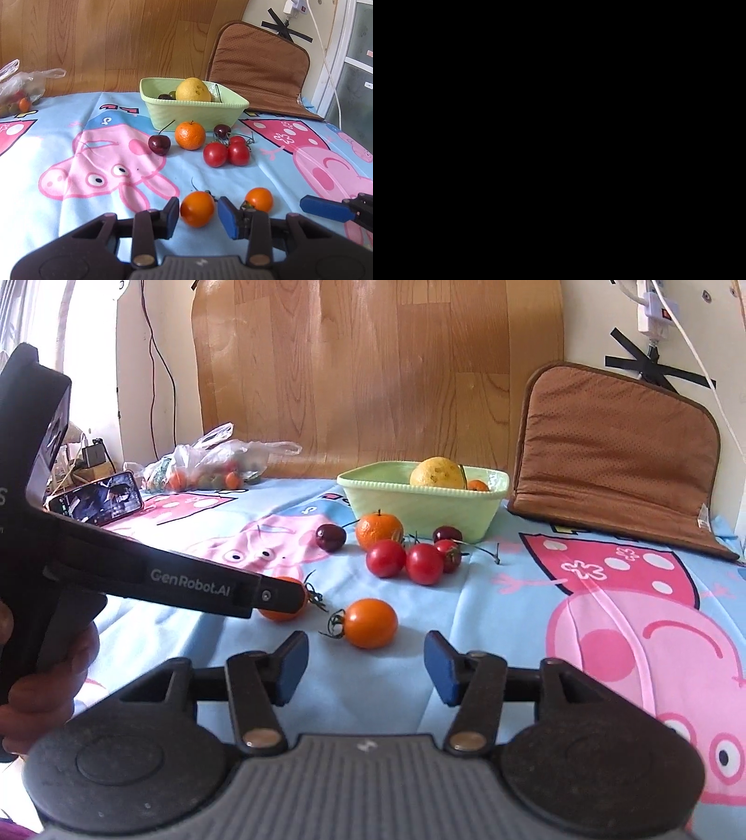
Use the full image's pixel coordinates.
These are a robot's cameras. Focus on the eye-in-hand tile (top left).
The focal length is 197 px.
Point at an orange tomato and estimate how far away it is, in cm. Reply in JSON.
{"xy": [197, 209], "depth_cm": 14.9}
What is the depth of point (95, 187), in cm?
17.4
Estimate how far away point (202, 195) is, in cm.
15.6
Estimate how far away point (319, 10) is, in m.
0.478
